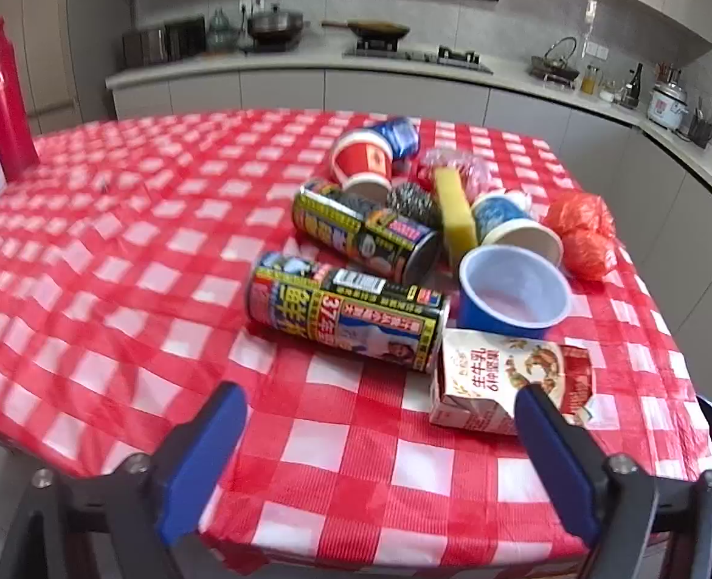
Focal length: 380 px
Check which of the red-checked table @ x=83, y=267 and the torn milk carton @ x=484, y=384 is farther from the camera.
The red-checked table.
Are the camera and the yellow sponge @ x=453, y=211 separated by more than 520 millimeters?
No.
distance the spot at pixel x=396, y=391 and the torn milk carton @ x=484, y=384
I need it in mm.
About 57 millimeters.
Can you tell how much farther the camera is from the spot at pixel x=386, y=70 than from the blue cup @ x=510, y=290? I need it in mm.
About 1237 millimeters.
